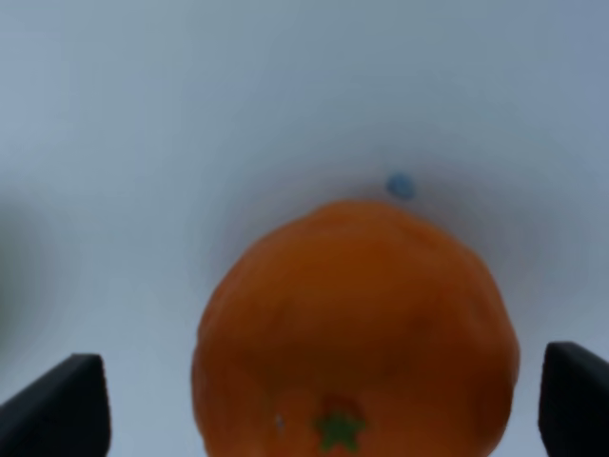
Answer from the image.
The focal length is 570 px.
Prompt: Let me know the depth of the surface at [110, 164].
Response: Roughly 16.4 cm.

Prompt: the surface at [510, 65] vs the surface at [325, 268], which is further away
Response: The surface at [510, 65].

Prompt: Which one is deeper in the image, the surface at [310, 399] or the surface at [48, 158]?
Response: The surface at [48, 158].

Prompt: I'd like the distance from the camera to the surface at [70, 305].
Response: Roughly 17.3 cm.

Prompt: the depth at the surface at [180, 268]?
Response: Roughly 16.8 cm.

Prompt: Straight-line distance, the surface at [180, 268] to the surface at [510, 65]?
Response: Roughly 10.7 cm.

